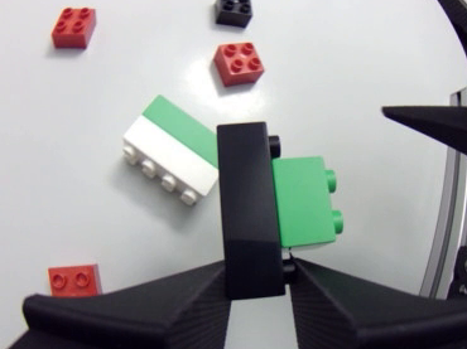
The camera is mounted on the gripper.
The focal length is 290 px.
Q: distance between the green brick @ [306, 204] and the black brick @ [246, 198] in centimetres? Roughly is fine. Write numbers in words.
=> Two centimetres
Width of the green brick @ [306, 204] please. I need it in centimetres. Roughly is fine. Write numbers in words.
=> Two centimetres
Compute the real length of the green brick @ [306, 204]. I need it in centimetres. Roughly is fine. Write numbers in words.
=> Three centimetres
